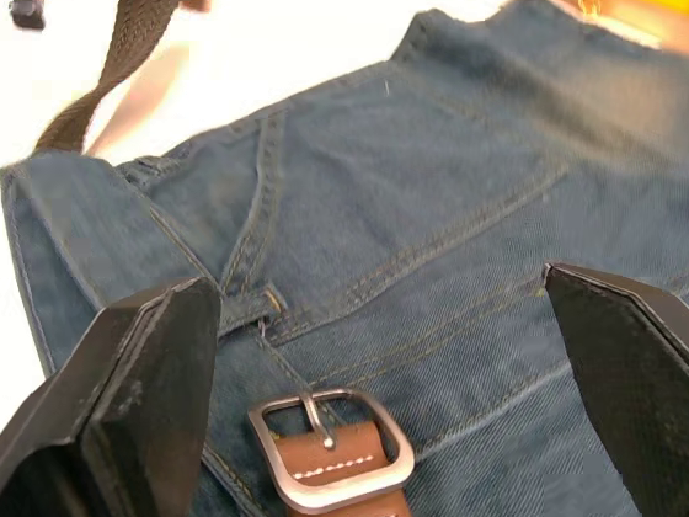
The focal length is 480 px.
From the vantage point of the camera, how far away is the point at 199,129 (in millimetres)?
296

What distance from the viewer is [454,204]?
0.816ft

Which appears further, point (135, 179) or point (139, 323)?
point (135, 179)

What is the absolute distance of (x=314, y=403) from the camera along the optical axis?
0.507 ft

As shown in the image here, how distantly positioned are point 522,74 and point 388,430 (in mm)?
284

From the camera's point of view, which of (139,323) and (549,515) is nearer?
(139,323)

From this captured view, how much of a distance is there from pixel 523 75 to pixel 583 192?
0.118m

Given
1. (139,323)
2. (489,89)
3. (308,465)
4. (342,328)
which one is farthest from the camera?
(489,89)

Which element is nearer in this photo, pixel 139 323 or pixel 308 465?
pixel 139 323

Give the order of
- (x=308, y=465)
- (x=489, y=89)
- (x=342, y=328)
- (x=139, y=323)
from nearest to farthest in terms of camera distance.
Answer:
(x=139, y=323) < (x=308, y=465) < (x=342, y=328) < (x=489, y=89)

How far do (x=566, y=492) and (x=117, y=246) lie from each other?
180 millimetres

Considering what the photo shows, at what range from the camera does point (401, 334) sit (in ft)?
0.628

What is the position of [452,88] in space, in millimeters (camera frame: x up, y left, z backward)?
(118, -74, -334)

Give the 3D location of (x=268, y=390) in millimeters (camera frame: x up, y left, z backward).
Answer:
(-45, 26, -166)

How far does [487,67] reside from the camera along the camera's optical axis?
340 millimetres

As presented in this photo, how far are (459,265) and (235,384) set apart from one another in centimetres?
11.1

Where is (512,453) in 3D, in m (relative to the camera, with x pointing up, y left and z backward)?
(-0.063, -0.054, -0.156)

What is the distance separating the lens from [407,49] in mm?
360

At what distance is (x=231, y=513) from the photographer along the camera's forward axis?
13.9cm

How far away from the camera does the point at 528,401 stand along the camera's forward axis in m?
0.170

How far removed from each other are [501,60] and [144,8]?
0.772ft

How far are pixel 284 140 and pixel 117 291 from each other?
14.0 cm

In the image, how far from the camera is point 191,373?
0.081m
